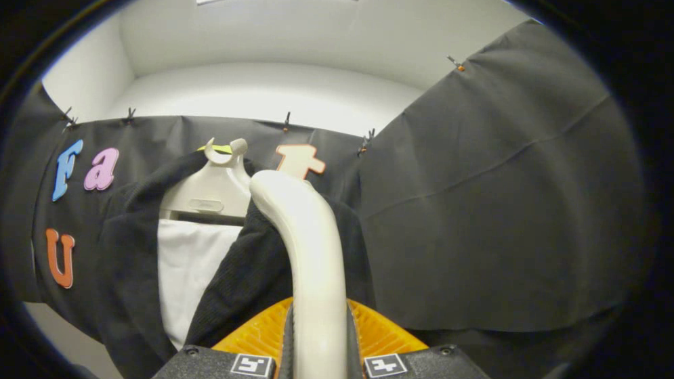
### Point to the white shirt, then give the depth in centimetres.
(x=190, y=270), 18.0 cm

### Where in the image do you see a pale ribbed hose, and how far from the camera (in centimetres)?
Can't see any pale ribbed hose.

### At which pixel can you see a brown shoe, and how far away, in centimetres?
Not in the image.

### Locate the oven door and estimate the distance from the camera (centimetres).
Oven door not found.

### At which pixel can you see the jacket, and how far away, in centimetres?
(x=243, y=270), 18.5 cm

